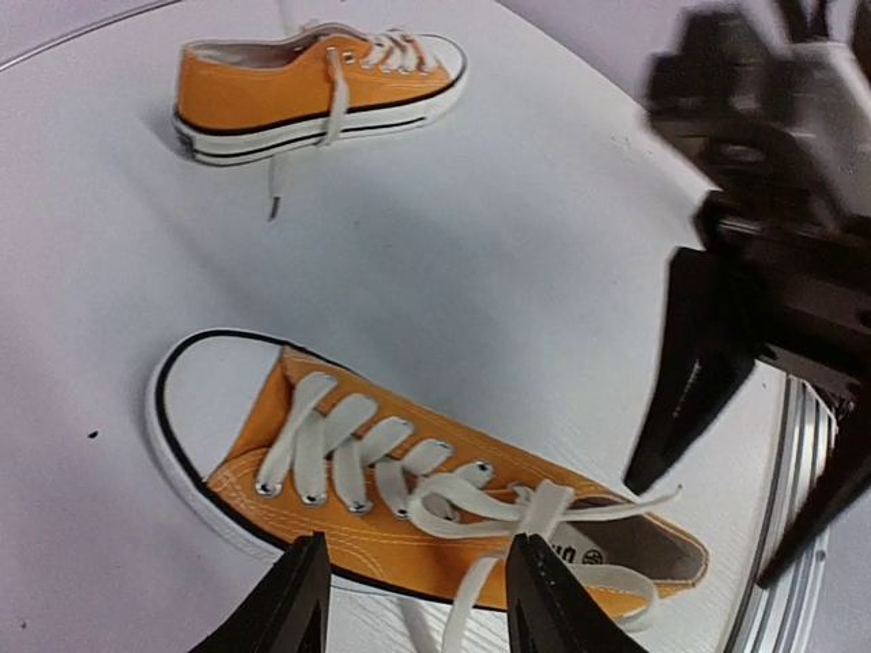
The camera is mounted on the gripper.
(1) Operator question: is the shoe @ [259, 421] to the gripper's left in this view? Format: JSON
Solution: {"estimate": true}
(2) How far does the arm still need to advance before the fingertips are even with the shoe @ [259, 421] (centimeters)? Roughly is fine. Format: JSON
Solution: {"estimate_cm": 7}
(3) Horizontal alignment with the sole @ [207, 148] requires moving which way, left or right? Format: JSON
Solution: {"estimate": "left"}
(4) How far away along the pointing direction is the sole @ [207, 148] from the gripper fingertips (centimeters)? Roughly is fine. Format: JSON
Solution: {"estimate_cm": 20}
